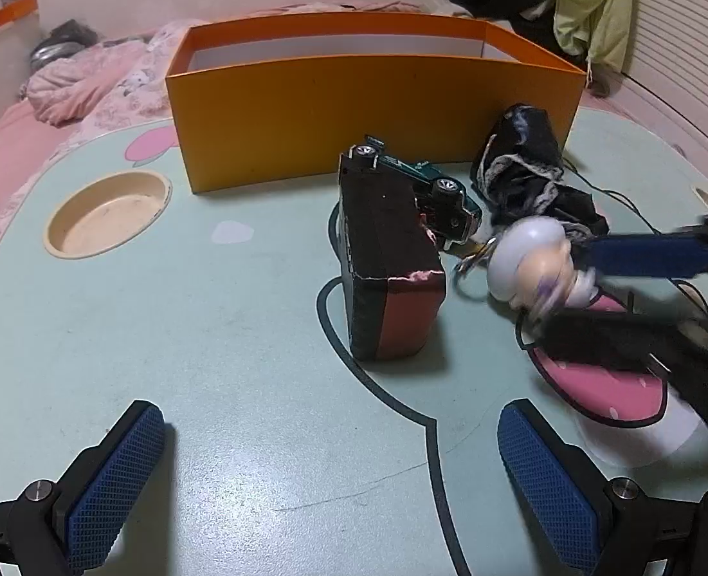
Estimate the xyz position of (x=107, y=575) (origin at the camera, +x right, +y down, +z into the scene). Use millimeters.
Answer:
(-78, 95, 83)

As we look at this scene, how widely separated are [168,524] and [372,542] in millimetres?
65

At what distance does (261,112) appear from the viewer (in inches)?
6.95

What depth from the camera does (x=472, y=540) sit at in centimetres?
9.8

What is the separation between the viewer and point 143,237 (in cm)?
17.9

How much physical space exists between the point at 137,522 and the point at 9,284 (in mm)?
146

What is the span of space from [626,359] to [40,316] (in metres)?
0.242

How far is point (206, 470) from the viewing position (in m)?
0.113

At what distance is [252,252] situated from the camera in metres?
0.175

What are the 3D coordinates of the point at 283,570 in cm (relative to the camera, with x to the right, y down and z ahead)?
(-1.9, 8.4, 9.4)

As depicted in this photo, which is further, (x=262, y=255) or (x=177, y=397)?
(x=262, y=255)

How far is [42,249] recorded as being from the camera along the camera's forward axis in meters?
0.168

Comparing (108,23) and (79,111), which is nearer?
(79,111)

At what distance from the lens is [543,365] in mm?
137

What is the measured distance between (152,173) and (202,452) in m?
0.169

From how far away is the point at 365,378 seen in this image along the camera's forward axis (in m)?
0.137

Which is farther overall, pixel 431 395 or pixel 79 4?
pixel 79 4

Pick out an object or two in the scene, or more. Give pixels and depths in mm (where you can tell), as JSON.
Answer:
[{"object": "orange box", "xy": [378, 111], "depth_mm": 191}, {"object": "mint-green table", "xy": [204, 368], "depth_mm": 138}, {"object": "teal toy car", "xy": [436, 194]}, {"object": "black lace-trimmed cloth", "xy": [526, 168]}, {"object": "dark red-and-black block", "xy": [391, 252], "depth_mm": 116}]
